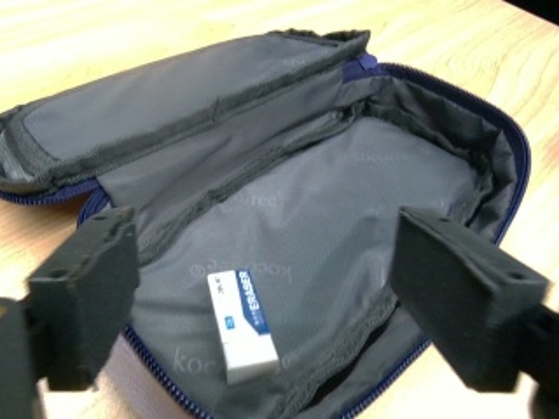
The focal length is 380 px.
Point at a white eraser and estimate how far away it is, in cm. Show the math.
Location: (243, 325)
Edges: (233, 270), (254, 376)
Size in the image = sqrt((254 - 233)^2 + (376 - 270)^2) = 108 px
Actual size: about 4.0 cm
Distance from the camera = focal length * actual size / size in the image = 380 * 4.0 / 108 = 14.1 cm
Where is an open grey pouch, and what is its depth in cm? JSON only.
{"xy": [313, 217], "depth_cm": 19.0}
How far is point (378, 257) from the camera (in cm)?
16.6
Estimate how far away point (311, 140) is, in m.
0.222
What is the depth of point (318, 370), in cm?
13.5
